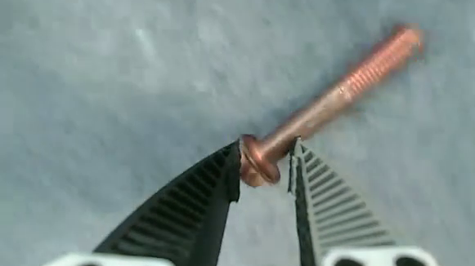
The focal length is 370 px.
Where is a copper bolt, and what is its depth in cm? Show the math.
Pixel: (389, 55)
Endpoints: (241, 176), (404, 26)
Span in pixels = √((404 - 241)² + (176 - 26)²) = 222 px
Actual span ≈ 7.3 cm
Depth = focal length · actual span / span in pixels = 370 · 7.3 / 222 = 12.2 cm
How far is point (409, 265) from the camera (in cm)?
7.6
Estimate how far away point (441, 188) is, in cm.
13.9
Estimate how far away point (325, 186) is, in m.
0.102
